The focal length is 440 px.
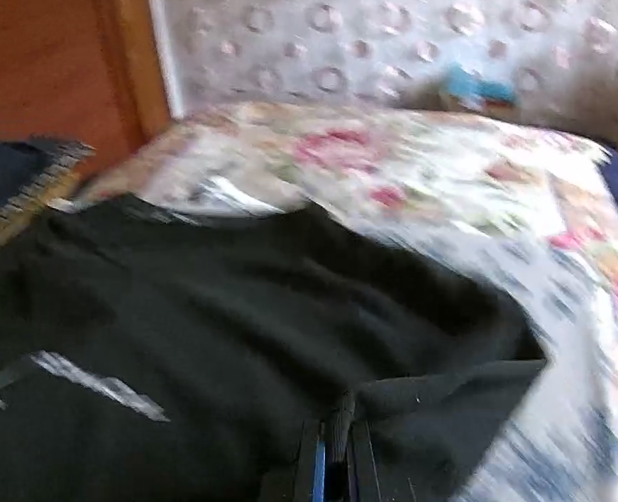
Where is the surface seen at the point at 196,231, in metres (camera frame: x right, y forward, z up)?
(-0.094, 0.368, 0.018)

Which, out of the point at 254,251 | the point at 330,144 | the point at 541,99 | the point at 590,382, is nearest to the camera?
the point at 590,382

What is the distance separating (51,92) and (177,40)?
1.254 metres

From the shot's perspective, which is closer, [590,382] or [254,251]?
[590,382]

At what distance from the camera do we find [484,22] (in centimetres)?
164.7

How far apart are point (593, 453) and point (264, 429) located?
0.563ft

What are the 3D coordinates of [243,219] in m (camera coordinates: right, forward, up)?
(-0.055, 0.373, 0.028)

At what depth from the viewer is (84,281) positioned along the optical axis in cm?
31.8

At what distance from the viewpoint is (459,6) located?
1.648 meters

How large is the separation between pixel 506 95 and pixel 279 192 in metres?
1.236

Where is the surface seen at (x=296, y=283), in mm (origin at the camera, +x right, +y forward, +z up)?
(-9, 303, -22)

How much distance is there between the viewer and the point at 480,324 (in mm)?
241

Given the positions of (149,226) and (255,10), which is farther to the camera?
(255,10)

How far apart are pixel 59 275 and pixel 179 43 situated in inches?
84.02

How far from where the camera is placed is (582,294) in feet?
0.878

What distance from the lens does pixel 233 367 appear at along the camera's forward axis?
0.799ft

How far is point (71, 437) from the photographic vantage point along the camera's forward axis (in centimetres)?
21.1

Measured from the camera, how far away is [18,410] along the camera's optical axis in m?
0.225

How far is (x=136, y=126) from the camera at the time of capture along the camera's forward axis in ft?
4.531

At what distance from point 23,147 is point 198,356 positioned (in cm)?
34.7

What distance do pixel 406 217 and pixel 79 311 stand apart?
66.4 cm

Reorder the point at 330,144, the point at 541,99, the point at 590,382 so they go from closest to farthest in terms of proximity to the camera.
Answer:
the point at 590,382, the point at 330,144, the point at 541,99

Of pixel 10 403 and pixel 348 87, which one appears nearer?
pixel 10 403
